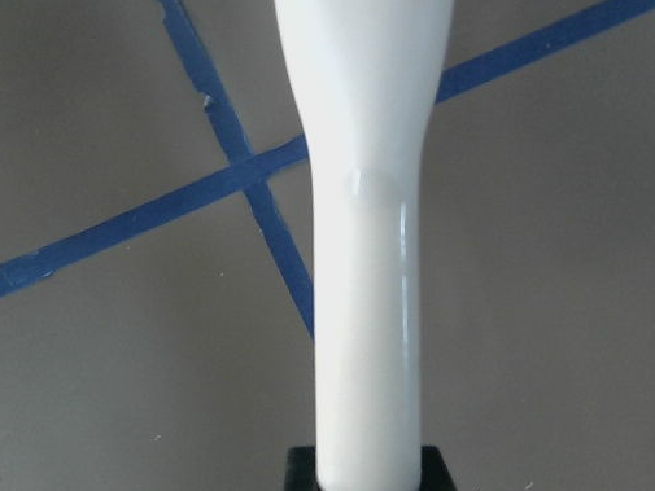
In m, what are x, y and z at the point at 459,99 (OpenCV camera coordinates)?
(0.049, -0.054, 0.223)

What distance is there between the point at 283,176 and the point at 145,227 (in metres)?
0.055

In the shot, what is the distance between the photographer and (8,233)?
22.3 cm

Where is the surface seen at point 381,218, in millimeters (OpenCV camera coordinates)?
(12, -6, 135)

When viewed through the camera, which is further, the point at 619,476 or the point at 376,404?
the point at 619,476

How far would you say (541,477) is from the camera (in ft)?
0.900

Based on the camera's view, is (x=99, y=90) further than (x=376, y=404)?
Yes

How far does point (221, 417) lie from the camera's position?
0.252 m

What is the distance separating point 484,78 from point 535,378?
12.9 cm

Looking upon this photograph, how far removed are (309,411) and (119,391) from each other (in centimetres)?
7.9

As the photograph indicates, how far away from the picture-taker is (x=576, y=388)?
262mm

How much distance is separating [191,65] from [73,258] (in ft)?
0.281

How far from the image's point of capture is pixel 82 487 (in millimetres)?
257

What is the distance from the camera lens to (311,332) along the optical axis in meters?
0.244

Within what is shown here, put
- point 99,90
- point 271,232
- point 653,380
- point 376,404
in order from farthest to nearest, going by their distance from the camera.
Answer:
point 653,380
point 271,232
point 99,90
point 376,404

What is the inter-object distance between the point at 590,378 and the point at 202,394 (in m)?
0.168

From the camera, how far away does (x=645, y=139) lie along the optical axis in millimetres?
233

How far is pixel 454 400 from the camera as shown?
0.259 meters

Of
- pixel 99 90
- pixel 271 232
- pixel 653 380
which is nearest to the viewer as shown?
pixel 99 90

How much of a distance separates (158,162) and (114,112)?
0.023 meters

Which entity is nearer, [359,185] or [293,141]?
[359,185]

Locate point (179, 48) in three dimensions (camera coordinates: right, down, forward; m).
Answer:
(-0.051, -0.068, 0.208)

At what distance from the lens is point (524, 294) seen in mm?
247
